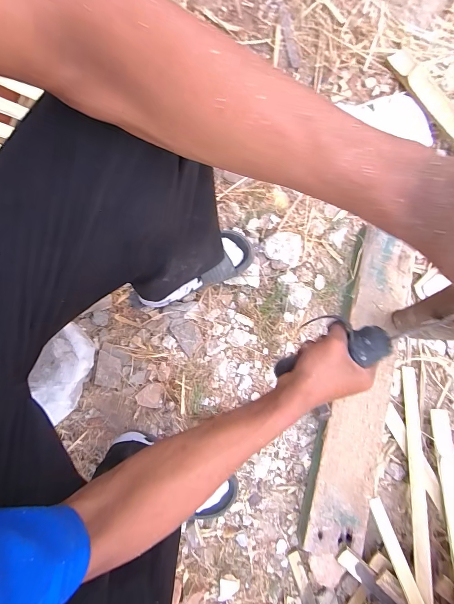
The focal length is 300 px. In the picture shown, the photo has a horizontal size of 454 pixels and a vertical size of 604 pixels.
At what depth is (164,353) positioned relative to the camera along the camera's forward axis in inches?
25.97

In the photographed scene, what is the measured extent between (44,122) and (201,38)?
0.192m

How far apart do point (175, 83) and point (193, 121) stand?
0.065 ft

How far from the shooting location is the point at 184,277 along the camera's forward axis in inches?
22.11

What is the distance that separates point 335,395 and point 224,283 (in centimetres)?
40.9

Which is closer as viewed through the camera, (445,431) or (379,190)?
(379,190)

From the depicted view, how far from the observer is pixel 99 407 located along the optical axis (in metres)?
0.669

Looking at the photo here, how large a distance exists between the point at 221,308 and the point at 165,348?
0.152 metres

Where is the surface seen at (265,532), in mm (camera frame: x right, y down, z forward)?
(78, 465, 608)

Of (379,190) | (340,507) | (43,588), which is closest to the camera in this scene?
(379,190)

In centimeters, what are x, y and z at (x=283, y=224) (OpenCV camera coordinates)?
(12.9, -17.7, 68.5)

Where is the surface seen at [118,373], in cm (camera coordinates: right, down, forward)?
(-24.0, 15.8, 66.3)

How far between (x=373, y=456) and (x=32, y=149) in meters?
0.712

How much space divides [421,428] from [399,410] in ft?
0.157

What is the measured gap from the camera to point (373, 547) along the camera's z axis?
58.3 centimetres

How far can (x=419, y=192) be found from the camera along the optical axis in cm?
16.3

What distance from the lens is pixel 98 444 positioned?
0.648m

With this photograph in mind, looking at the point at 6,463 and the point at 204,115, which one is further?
the point at 6,463

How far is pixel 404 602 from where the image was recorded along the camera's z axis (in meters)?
0.529

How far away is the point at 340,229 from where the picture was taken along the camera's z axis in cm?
68.9

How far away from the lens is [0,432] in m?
0.296

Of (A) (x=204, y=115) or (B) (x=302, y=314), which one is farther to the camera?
(B) (x=302, y=314)

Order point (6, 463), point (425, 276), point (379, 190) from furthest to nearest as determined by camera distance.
1. point (425, 276)
2. point (6, 463)
3. point (379, 190)
